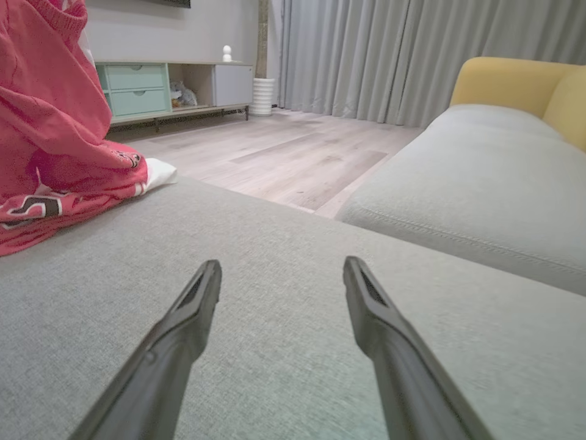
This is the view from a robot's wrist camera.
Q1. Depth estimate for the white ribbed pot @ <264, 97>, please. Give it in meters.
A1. Looks like 3.261 m.

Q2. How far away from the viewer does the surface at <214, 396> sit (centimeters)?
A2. The surface at <214, 396> sits about 14.4 cm away.

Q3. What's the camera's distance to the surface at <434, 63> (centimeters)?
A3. 311.5 cm, roughly.

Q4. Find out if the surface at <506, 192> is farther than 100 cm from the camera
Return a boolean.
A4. False

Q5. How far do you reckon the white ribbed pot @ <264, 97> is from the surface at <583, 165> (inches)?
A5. Looks like 114.6 in.

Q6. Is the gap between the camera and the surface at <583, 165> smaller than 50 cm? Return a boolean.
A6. False

